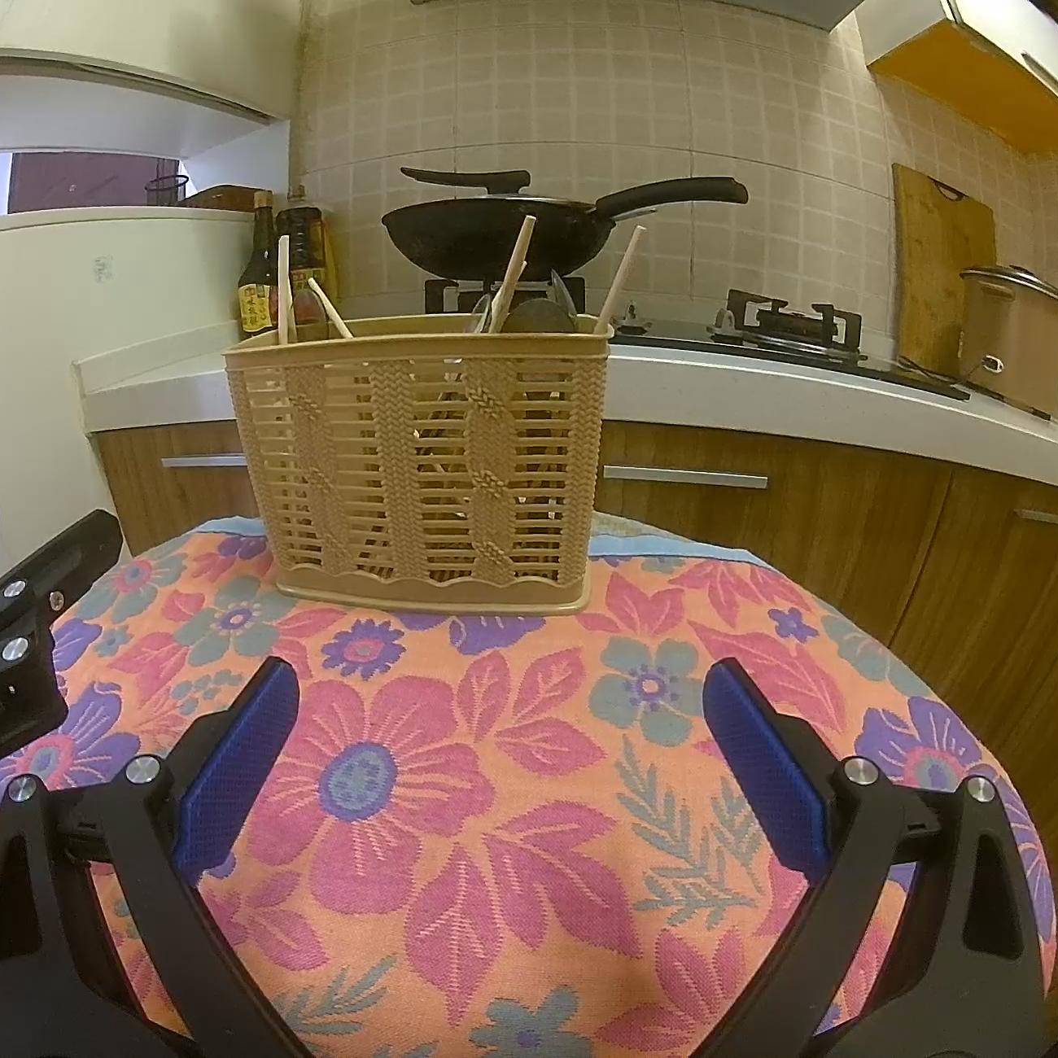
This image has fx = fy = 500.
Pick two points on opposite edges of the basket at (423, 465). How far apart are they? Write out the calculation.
Real size: about 16.2 cm
Opposite edges: (395, 608), (420, 316)
Size in pixels = sqrt((420 - 395)^2 + (608 - 316)^2) = 293 px
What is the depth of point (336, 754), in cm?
18.2
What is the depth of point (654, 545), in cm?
31.8
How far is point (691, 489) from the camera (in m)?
0.406
